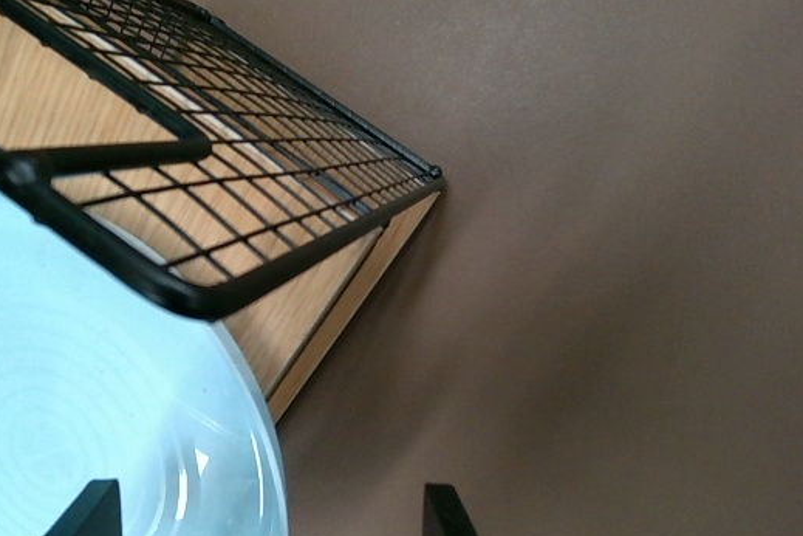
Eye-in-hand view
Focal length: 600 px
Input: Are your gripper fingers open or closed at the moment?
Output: Open
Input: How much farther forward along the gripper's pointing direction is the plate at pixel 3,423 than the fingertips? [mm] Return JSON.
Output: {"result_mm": 41}
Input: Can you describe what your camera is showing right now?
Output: A black wire mesh rack and a shiny pale blue round dish sit on a light wooden surface beside a plain brown area, with two dark gripper tips at the bottom edge.
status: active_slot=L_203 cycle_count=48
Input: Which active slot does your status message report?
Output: The active slot is L_203.
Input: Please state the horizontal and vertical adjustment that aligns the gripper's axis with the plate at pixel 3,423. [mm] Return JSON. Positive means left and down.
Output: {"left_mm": 95, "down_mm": -8}
